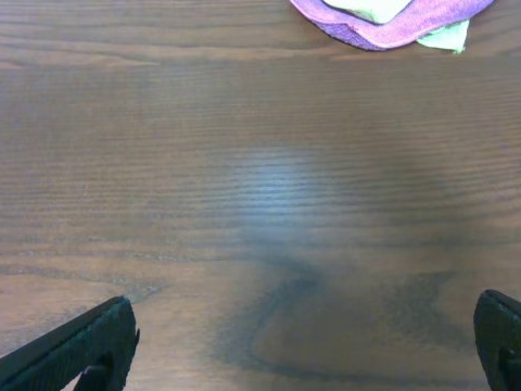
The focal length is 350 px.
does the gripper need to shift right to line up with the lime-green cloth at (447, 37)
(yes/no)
Yes.
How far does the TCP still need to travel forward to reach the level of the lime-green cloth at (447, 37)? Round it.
Approximately 0.25 m.
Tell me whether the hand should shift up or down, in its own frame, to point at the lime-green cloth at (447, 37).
Up.
